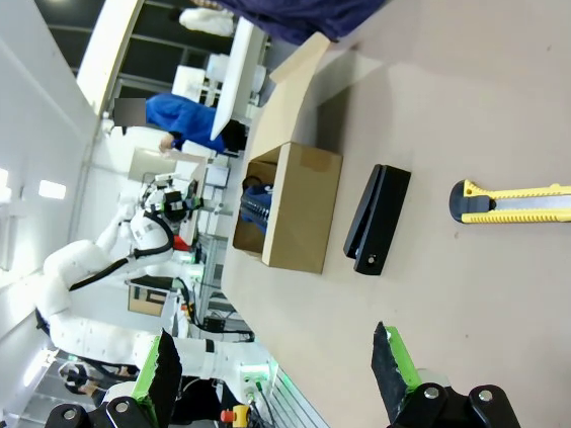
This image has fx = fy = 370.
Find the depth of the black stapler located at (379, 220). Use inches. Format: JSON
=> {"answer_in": 15.3}
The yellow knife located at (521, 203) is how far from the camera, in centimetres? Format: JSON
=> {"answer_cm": 22.9}
